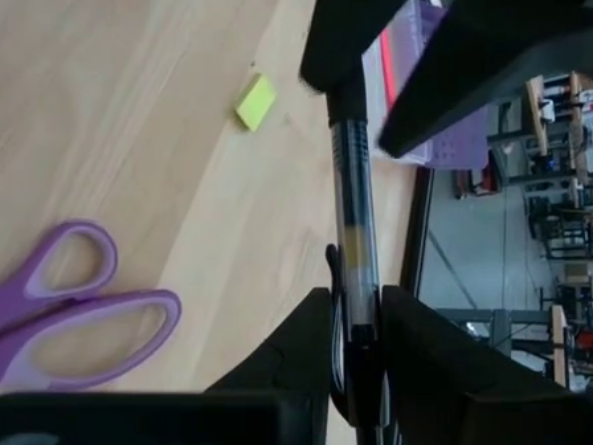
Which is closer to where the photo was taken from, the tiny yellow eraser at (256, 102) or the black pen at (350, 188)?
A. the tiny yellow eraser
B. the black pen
B
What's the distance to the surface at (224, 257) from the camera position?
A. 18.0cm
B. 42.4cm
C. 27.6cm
C
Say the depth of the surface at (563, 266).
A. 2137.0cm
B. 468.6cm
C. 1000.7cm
B
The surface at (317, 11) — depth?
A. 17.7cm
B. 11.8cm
B
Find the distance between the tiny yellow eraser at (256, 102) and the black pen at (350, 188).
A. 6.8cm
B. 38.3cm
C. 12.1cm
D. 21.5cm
D
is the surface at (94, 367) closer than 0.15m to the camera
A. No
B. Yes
A
